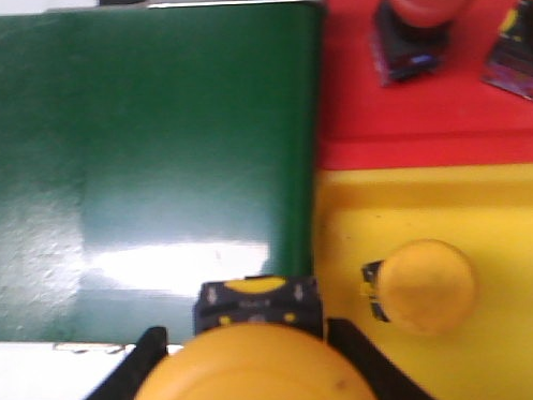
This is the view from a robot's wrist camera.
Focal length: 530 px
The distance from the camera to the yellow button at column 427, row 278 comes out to 20.7 cm.
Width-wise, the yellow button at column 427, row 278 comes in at 3.7 cm.
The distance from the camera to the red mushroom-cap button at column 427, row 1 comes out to 22.0 cm.
